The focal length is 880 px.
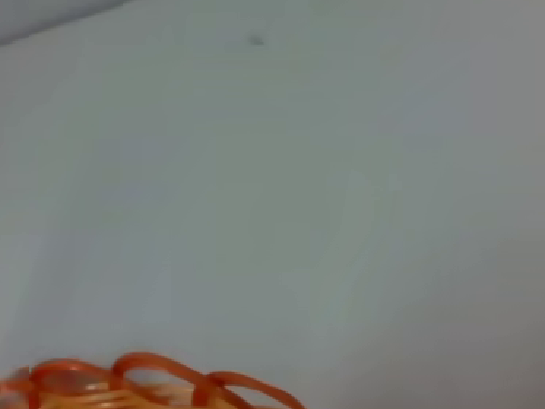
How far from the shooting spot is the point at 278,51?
43.1 cm

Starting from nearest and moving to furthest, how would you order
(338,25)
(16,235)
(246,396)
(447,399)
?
(447,399), (246,396), (338,25), (16,235)

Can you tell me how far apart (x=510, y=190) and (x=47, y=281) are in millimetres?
268

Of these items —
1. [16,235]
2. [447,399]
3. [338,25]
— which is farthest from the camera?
[16,235]

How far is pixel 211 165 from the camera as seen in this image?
0.425 meters

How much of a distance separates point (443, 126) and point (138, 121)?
0.676 ft

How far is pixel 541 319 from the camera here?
10.87 inches

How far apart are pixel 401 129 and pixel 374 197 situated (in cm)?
3.0

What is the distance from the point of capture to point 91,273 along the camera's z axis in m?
0.450

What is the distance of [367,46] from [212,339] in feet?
0.471

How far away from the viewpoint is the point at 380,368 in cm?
30.6

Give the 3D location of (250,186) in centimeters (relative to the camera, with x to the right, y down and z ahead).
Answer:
(-1.0, -0.8, 39.8)

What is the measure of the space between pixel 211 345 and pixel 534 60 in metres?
0.168

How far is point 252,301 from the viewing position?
36.3 cm

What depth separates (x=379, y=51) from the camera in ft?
1.253

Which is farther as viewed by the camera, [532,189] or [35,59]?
[35,59]

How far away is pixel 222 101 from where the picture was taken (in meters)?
0.443

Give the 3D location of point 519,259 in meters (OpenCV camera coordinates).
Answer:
(0.079, 0.018, 0.290)

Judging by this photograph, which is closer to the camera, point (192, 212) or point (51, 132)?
point (192, 212)

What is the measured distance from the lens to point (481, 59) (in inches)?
13.43

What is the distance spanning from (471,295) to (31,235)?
297 millimetres

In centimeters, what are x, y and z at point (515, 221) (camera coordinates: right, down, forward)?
(8.0, 0.6, 29.8)
